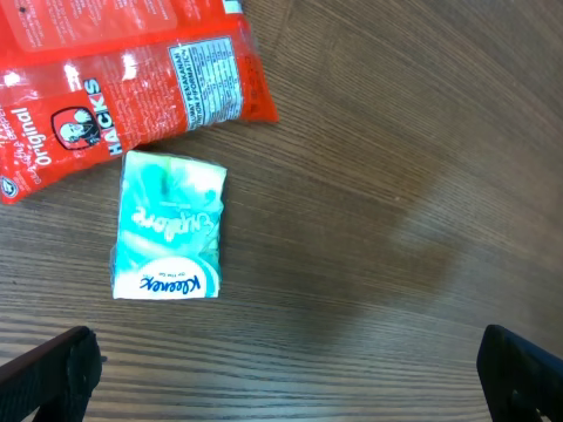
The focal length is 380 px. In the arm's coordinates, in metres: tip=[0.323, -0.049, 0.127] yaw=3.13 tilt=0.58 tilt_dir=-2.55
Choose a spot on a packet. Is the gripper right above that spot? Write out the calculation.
Packet: pixel (164, 267)
Spot straight below the gripper: (183, 251)
Offset right in the picture ≈ -0.010 m
Offset up in the picture ≈ -0.007 m
Picture right, in the arm's axes = (cos(yaw), sin(yaw)) = (cos(3.13), sin(3.13)) = (-1.000, 0.012)
Picture up, in the arm's axes = (-sin(yaw), cos(yaw)) = (-0.012, -1.000)
Move = offset right × picture right + offset up × picture up = -0.010 × (-1.000, 0.012) + (-0.007) × (-0.012, -1.000) = (0.010, 0.007) m
Goal = tip + move = (0.323, -0.049) + (0.010, 0.007) = (0.333, -0.042) m
Length of the move = √(0.010² + 0.007²) = 0.012 m
Lined up (within 0.02 m)? 0.012 < 0.02, so yes
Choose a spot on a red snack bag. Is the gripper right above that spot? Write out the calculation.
Red snack bag: pixel (99, 75)
Spot straight below the gripper: (183, 251)
Offset right in the picture ≈ -0.035 m
Offset up in the picture ≈ 0.081 m
Picture right, in the arm's axes = (cos(yaw), sin(yaw)) = (cos(3.13), sin(3.13)) = (-1.000, 0.012)
Picture up, in the arm's axes = (-sin(yaw), cos(yaw)) = (-0.012, -1.000)
Move = offset right × picture right + offset up × picture up = -0.035 × (-1.000, 0.012) + 0.081 × (-0.012, -1.000) = (0.034, -0.081) m
Goal = tip + move = (0.323, -0.049) + (0.034, -0.081) = (0.357, -0.130) m
Length of the move = √(0.034² + (-0.081)²) = 0.088 m
Lined up (within 0.02 m)? 0.088 ≥ 0.02, so no
